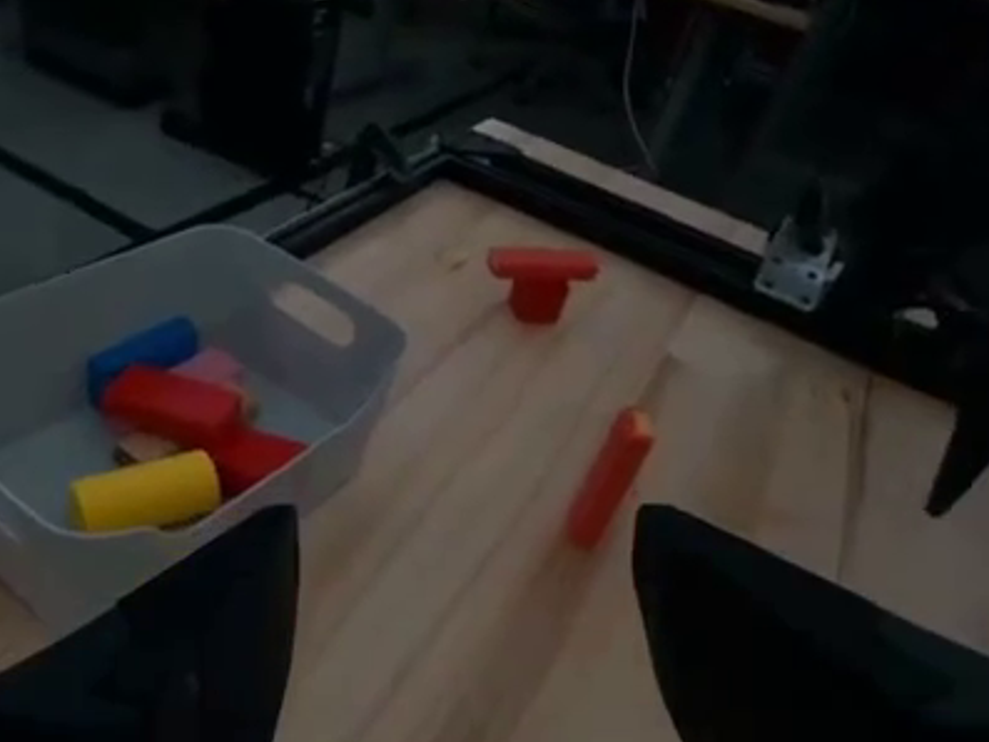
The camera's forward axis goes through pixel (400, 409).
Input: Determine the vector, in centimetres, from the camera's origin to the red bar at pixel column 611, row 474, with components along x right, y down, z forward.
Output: 10.3, 3.2, 39.3
